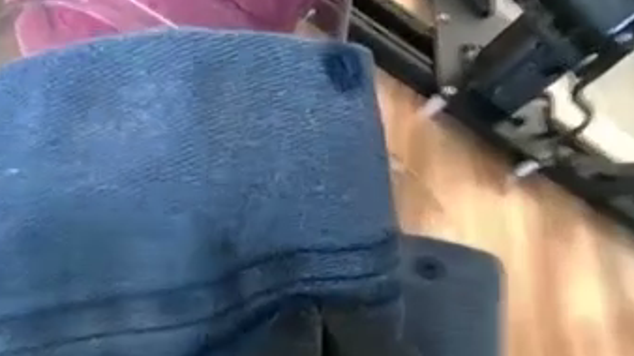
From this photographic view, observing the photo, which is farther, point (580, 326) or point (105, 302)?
point (580, 326)

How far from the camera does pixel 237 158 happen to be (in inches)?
4.52

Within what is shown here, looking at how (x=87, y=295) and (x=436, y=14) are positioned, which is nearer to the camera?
(x=87, y=295)

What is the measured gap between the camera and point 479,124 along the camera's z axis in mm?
523

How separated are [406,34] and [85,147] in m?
0.473

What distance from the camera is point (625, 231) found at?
2.028 feet

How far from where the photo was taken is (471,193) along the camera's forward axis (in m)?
0.483

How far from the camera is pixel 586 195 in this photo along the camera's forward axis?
0.597 meters

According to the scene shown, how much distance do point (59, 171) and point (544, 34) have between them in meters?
0.435

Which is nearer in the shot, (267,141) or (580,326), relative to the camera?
(267,141)

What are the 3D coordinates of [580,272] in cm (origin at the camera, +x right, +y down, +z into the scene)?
(21.8, 8.0, 51.5)

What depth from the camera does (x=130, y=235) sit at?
106 mm

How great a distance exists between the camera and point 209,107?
0.378 feet

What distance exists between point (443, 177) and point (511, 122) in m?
0.102

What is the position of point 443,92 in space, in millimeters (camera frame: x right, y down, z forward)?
(100, -67, 498)

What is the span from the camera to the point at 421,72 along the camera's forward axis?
20.25 inches

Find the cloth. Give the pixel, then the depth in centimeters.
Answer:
(229, 306), 10.7 centimeters

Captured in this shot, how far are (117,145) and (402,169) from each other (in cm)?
34.8
